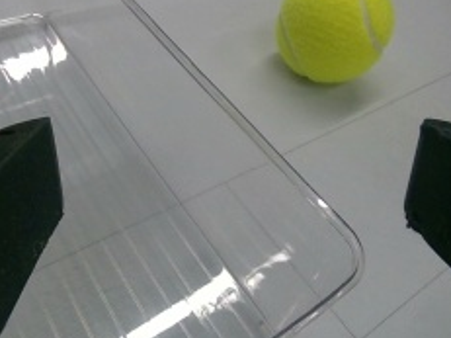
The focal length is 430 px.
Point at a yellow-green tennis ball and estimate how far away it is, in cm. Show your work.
Pixel: (334, 26)
Endpoints: (278, 24), (393, 24)
Apparent size = 393 − 278 = 115 px
Actual size ≈ 6.4 cm
Depth = focal length × actual size ÷ apparent size = 430 × 6.4 ÷ 115 = 23.9 cm
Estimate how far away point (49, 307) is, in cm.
16.0
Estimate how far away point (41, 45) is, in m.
0.262
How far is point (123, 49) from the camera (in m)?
0.268
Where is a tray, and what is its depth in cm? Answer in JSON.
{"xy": [202, 254], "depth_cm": 18.3}
